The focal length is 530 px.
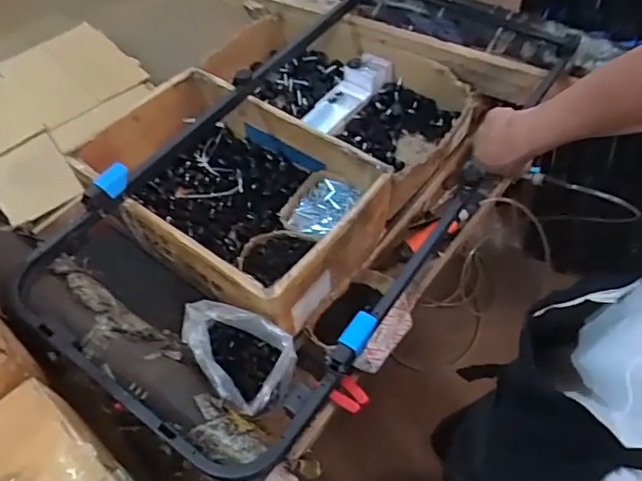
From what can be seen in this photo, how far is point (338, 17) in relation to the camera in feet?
3.756

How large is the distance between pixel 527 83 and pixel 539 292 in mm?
944

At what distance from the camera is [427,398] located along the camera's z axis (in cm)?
156.2

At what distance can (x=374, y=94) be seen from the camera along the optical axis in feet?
3.966

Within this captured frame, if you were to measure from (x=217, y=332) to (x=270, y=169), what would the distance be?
405mm

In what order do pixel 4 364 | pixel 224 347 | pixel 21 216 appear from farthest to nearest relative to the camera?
pixel 21 216
pixel 224 347
pixel 4 364

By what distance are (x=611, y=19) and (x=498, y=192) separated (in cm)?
40.8

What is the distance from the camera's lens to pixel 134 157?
3.749 feet

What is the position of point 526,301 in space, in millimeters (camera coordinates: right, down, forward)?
(679, 202, 1744)

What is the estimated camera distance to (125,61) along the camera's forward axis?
2428 mm

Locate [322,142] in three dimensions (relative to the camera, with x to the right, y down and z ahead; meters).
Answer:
(0.003, -0.187, 1.004)

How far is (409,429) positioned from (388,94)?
929mm

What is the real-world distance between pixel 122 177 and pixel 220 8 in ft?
2.704

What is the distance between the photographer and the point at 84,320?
75.4 centimetres

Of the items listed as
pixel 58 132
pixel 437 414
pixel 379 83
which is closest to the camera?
pixel 379 83

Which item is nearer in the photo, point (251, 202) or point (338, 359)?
point (338, 359)

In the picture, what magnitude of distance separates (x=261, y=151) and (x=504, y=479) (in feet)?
2.739

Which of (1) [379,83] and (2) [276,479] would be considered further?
(1) [379,83]

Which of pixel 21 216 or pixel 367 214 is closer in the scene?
pixel 367 214

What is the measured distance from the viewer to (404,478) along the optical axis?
1.428 meters

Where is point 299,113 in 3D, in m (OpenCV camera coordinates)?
(-0.054, -0.312, 1.297)

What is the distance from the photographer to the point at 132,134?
1115mm

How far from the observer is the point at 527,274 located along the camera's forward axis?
179.5cm
